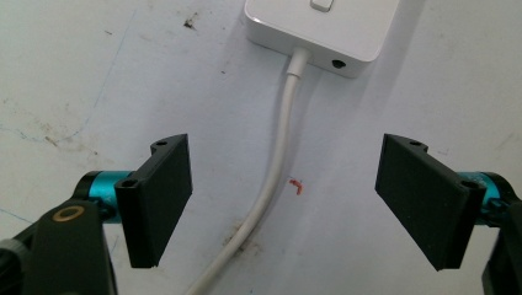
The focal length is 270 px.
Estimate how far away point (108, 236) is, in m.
0.18
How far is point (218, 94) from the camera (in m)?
0.19
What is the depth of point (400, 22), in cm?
18.7
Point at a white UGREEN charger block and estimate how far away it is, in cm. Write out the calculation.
Location: (340, 27)
Edge pixels: (249, 38), (384, 38)
Size in pixels = 384 - 249 = 135 px
Real size ≈ 8.5 cm
Distance from the camera = focal length · real size / size in pixels = 270 · 8.5 / 135 = 17.0 cm
